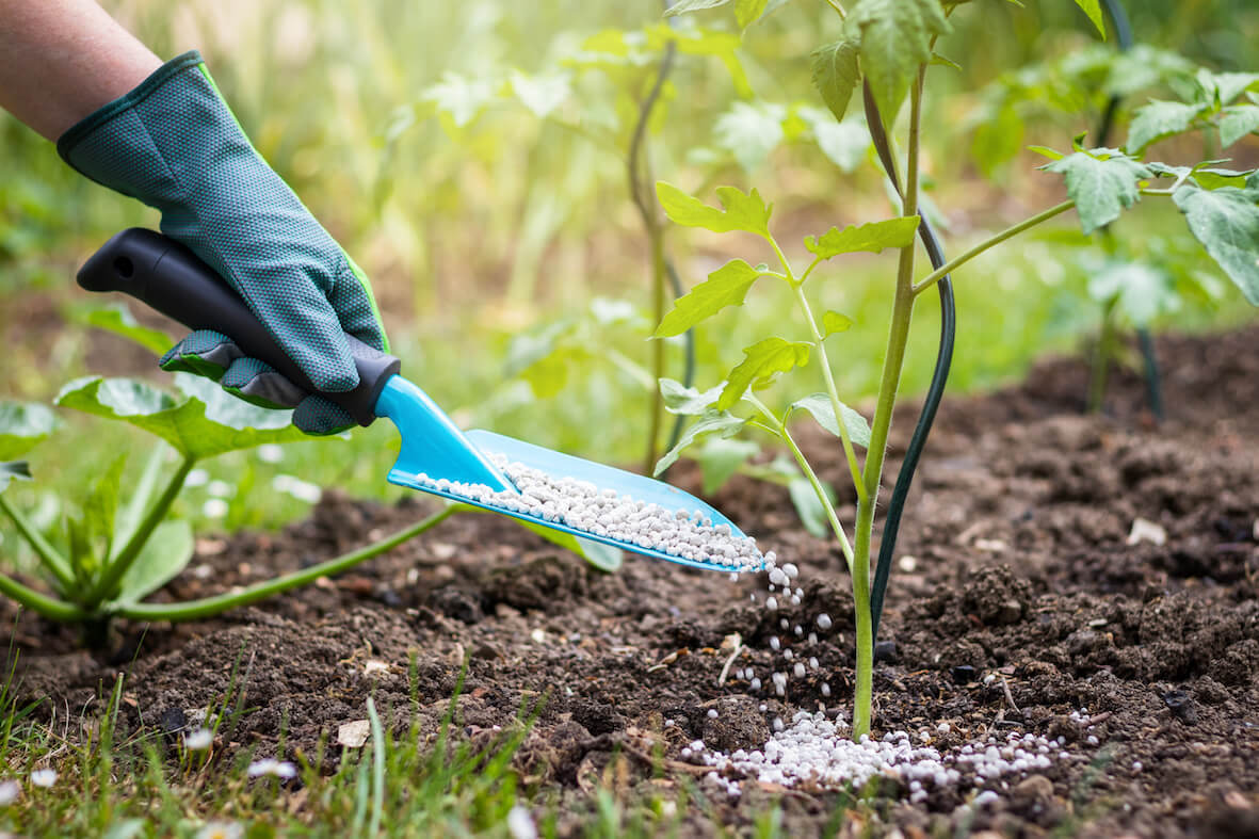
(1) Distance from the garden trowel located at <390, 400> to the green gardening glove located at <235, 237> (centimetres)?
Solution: approx. 9.5 cm
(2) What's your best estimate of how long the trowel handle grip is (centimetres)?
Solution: approx. 13.3 cm
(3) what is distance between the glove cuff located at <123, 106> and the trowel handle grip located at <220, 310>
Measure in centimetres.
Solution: approx. 9.4 cm
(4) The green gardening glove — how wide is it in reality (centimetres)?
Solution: approx. 9.0 cm
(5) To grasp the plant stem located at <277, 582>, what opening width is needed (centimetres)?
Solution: approx. 0.7 cm
